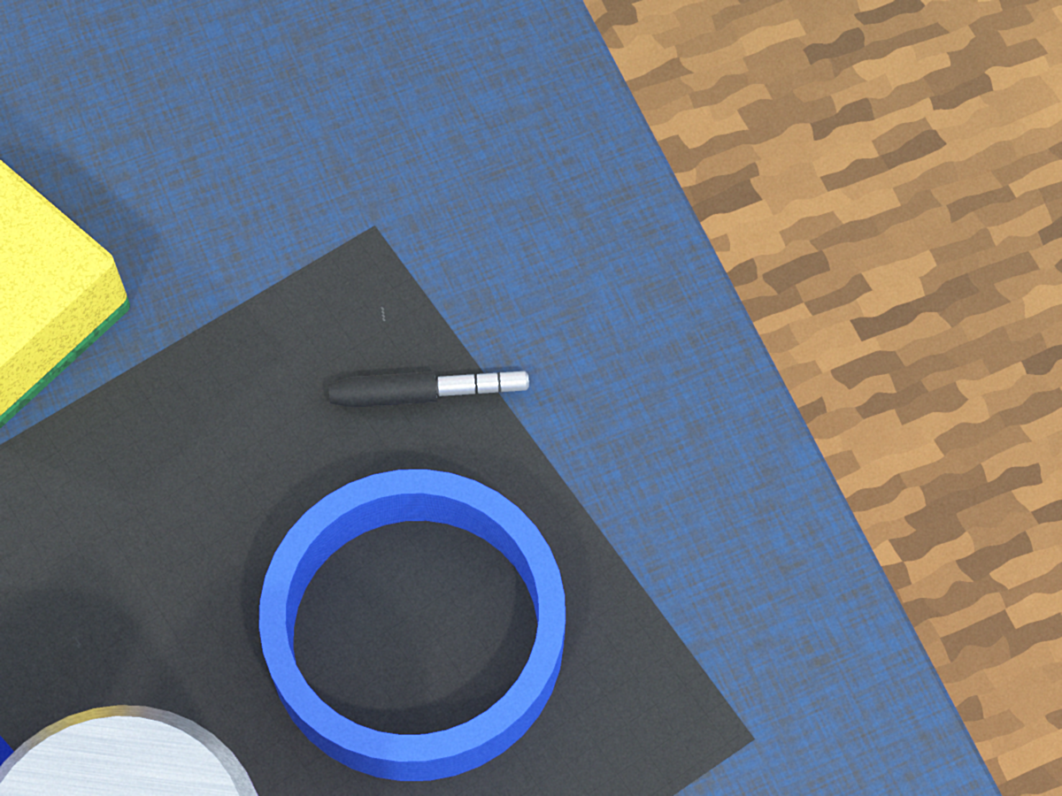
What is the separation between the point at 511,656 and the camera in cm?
64.9

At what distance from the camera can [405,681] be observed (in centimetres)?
64.5

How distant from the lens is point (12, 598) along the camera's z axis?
655mm

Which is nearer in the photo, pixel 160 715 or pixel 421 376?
pixel 160 715

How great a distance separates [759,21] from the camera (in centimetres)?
158.4

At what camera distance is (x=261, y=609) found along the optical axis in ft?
2.06

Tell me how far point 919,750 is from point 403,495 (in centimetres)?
17.5

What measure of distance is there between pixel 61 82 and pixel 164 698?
0.23 metres

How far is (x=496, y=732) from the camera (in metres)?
0.61

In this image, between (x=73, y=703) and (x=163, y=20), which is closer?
(x=73, y=703)

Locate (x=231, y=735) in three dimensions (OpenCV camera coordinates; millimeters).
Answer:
(-91, 102, 638)

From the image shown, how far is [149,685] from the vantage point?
644 millimetres

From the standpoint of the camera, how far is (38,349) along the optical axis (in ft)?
2.18

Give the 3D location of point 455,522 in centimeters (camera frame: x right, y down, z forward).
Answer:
(-2.4, 3.9, 66.3)

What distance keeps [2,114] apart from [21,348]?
112mm

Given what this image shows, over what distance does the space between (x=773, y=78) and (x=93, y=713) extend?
1120mm

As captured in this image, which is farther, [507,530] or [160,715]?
[507,530]
